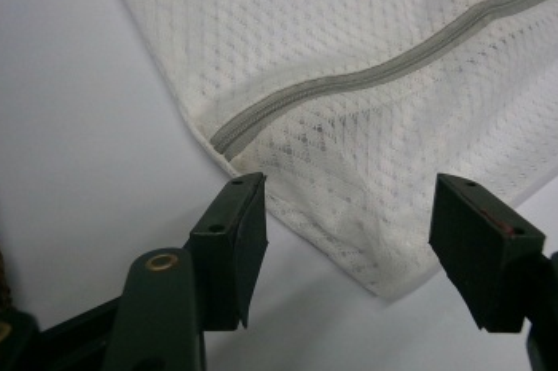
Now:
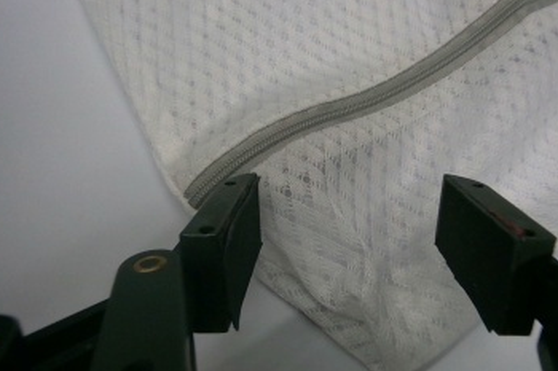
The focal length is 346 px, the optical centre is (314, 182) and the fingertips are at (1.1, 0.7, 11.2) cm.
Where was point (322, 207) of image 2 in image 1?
[333, 151]
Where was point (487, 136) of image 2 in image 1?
[460, 111]
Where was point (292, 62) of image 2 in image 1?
[301, 43]
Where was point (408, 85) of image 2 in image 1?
[397, 69]
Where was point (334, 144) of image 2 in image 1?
[340, 106]
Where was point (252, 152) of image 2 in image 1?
[273, 107]
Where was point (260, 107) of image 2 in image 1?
[277, 75]
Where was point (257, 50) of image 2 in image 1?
[272, 30]
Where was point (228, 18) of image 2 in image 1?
[250, 1]
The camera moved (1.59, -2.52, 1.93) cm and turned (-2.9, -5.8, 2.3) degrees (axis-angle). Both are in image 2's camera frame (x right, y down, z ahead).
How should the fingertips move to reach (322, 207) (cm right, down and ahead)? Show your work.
Same point in image 1: (333, 151)
Lens distortion: small
With the camera's turn undone = (333, 151) rotated by (2.9, 5.8, -2.3) degrees = (367, 131)
Parallax in y = 131 − 207 = -76 px
Pixels from centre = 131 − 182 = -51 px
Depth = (focal length × move down − pixels from centre × move ahead) ÷ parallax = (346 × (-2.52) − (-51) × 1.93) ÷ (-76) = (-871.92 − (-98.43)) ÷ (-76) = -773.49 ÷ (-76) = 10.2 cm
Right of the camera = (x − centre x) × depth ÷ focal length = (322 − 314) × 10.2 ÷ 346 = 0.2 cm
Down from the camera = (y − centre y) × depth ÷ focal length = (207 − 182) × 10.2 ÷ 346 = 0.7 cm
Offset = (right, down, depth) − fingertips = (0.2, 0.7, 10.2) − (1.1, 0.7, 11.2) = (-0.9, 0.0, -1.0) cm
Between the fingers? yes
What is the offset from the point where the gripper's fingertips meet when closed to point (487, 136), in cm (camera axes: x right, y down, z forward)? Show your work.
Same point in image 1: (460, 111)
Lens distortion: small
With the camera's turn undone = (460, 111) rotated by (2.9, 5.8, -2.3) degrees = (502, 82)
Parallax in y = 82 − 136 = -54 px
Pixels from centre = 82 − 182 = -100 px
Depth = (focal length × move down − pixels from centre × move ahead) ÷ parallax = (346 × (-2.52) − (-100) × 1.93) ÷ (-54) = (-871.92 − (-193)) ÷ (-54) = -678.92 ÷ (-54) = 12.6 cm
Right of the camera = (x − centre x) × depth ÷ focal length = (487 − 314) × 12.6 ÷ 346 = 6.3 cm
Down from the camera = (y − centre y) × depth ÷ focal length = (136 − 182) × 12.6 ÷ 346 = -1.7 cm
Offset = (right, down, depth) − fingertips = (6.3, -1.7, 12.6) − (1.1, 0.7, 11.2) = (5.2, -2.4, 1.4) cm
Between the fingers? no
